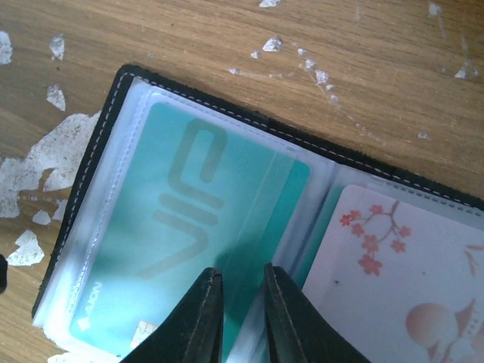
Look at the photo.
In the photo, does the pale pinkish card at (395, 280) need to be moved right or left to come in line with the stationary gripper?

left

in this photo, which way does the teal card at (209, 197) have to slide to end up at the pale pinkish card at (395, 280): right or left?

right

To put the teal card at (209, 197) at the pale pinkish card at (395, 280), which way in the frame must it move? Answer with up or down.

down

